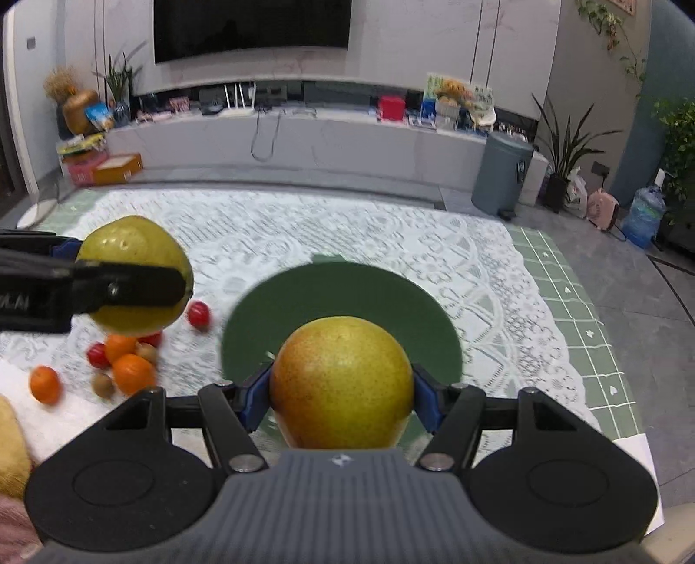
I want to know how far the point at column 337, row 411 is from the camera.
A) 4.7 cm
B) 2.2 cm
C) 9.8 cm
C)

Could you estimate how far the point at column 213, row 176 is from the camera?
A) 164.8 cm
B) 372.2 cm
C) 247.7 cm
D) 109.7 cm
A)

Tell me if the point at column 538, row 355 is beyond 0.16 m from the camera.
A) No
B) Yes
B)

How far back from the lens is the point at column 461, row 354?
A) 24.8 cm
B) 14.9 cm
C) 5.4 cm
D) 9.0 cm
A)

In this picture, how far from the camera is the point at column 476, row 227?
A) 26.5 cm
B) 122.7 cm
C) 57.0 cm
C)

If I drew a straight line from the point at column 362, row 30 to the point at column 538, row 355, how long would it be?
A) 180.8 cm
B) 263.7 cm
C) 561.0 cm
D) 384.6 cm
A)

